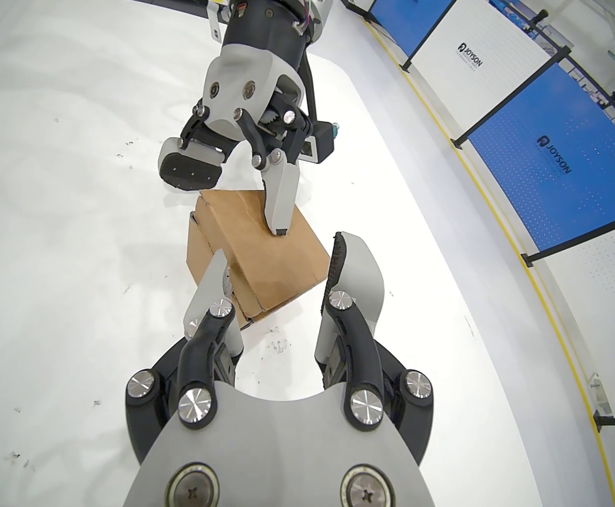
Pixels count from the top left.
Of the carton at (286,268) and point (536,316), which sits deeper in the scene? Point (536,316) is the more distant one.
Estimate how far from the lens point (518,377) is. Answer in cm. 148.1 cm, roughly.
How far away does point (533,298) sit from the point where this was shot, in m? Maybe 1.952 m.
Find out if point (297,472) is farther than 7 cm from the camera No.
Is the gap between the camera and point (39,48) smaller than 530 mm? Yes.
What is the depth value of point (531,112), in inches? The camera is 74.8 in from point (531,112).
